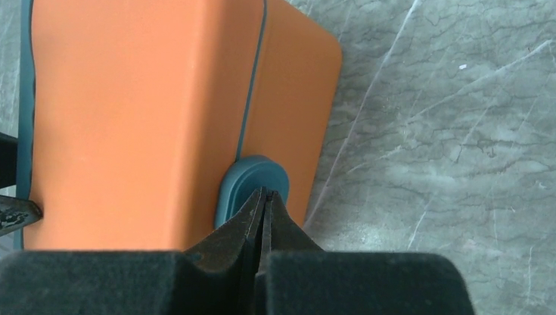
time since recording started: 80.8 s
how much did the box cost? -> can't tell from the photo
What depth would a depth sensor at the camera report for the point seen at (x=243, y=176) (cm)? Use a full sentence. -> Relative to the camera, the point seen at (x=243, y=176) sits at a depth of 15.4 cm.
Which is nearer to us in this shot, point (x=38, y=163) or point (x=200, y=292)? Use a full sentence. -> Between point (x=38, y=163) and point (x=200, y=292), the lens is nearest to point (x=200, y=292).
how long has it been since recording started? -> it's been 80.8 s since recording started.
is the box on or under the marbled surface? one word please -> on
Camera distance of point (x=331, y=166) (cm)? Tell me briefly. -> The z-distance from the camera to point (x=331, y=166) is 26.8 cm.
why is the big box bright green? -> the box isn't green, it's orange with blue trim.
